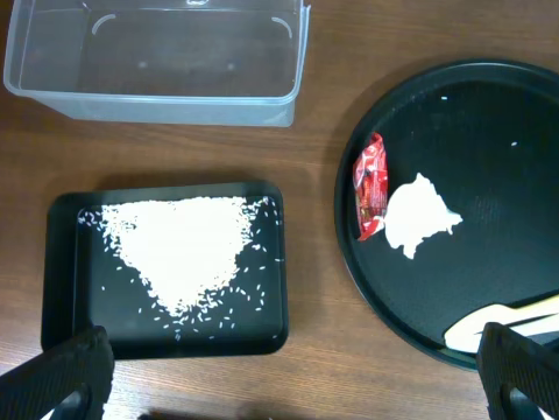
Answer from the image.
What's the distance from my viewpoint to the spot at pixel <184, 287>? Tell me briefly.
About 44.6 cm from the camera.
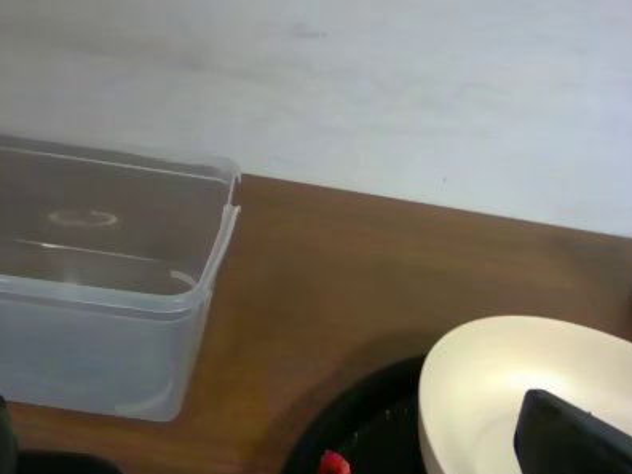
What's the distance from my viewpoint to the spot at pixel <63, 227>? Tell me briefly.
About 40.4 cm from the camera.
